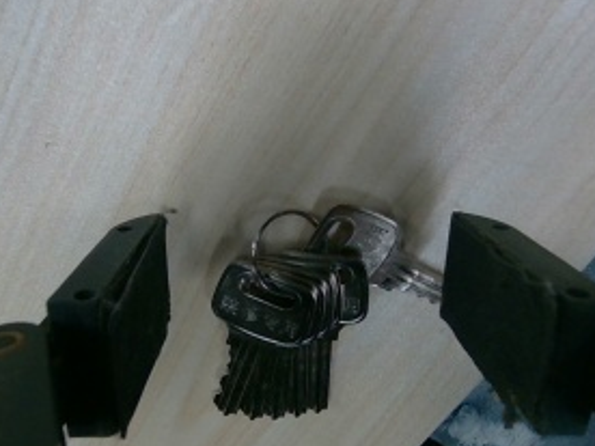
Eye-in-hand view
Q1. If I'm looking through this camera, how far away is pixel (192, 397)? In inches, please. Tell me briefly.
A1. 5.4 in, roughly.

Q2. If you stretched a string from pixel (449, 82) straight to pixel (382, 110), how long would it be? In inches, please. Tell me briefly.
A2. About 0.6 in, straight-line.

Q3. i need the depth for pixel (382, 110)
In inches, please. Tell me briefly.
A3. 4.2 in, roughly.

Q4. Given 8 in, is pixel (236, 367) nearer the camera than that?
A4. Yes

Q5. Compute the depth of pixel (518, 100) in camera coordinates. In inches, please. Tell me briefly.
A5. 4.3 in, roughly.

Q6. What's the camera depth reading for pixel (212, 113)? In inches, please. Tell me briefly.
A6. About 4.1 in from the camera.

